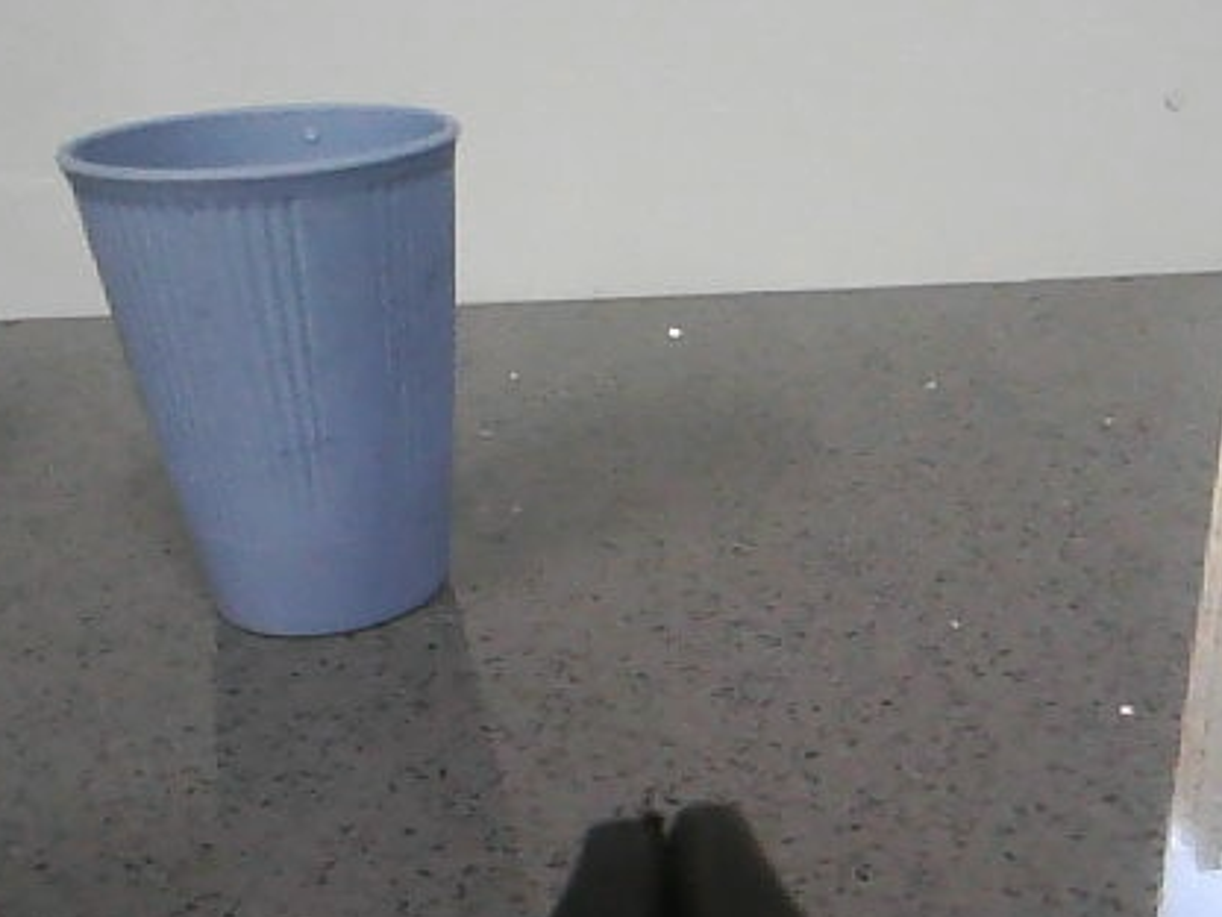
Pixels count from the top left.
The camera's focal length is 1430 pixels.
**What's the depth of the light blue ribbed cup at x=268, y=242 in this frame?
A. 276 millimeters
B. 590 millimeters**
A. 276 millimeters

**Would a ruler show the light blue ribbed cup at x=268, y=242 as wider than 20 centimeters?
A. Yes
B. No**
B. No

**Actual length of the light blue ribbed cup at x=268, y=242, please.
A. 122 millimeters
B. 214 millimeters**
A. 122 millimeters

